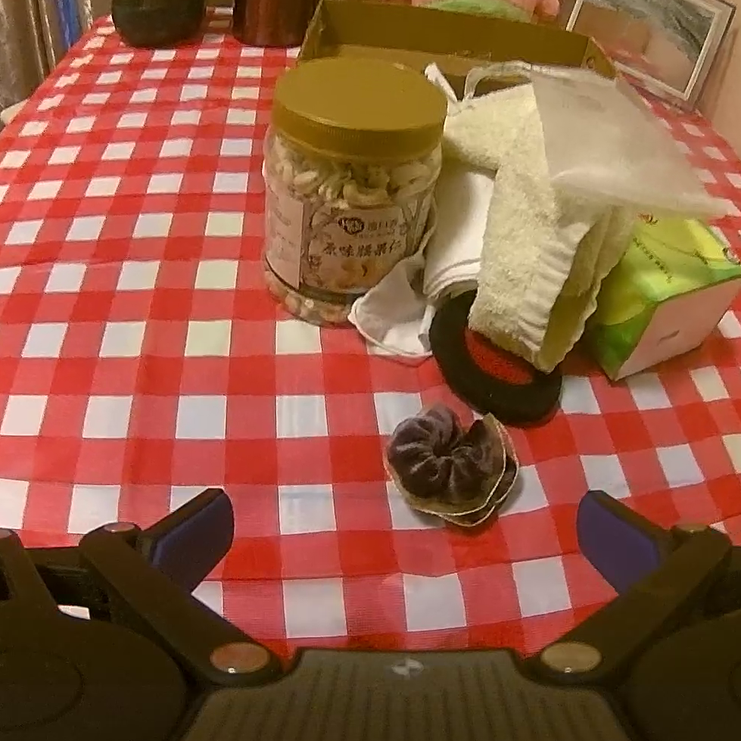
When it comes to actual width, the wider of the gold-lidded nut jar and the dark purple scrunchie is the gold-lidded nut jar.
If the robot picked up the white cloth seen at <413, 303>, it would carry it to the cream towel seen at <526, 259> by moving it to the right in the frame.
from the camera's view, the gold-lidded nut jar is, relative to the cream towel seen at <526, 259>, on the left.
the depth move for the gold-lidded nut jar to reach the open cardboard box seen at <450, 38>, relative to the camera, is farther
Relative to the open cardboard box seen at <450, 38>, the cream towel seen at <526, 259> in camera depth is closer.
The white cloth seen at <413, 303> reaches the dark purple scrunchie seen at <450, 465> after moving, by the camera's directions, 1.6 centimeters to the right, 8.3 centimeters down and 8.2 centimeters back.
